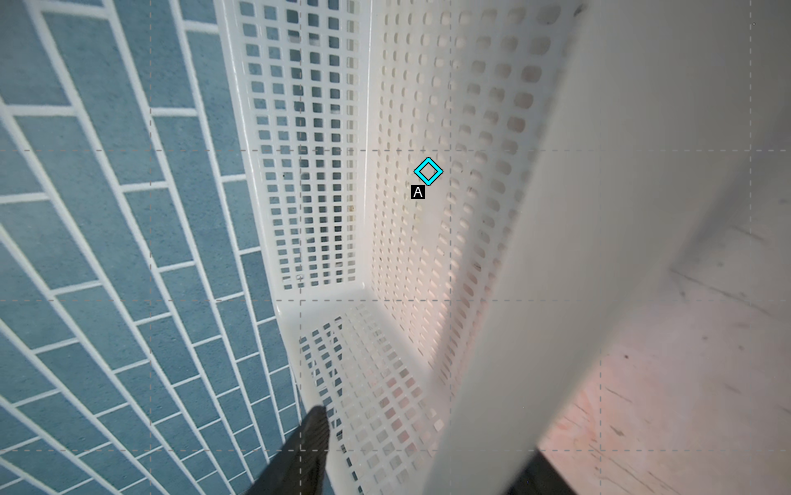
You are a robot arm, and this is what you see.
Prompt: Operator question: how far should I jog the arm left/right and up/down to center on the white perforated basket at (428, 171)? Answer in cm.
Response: 2.3 centimeters right / 4.7 centimeters up

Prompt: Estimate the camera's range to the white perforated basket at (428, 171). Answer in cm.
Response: 21.5 centimeters

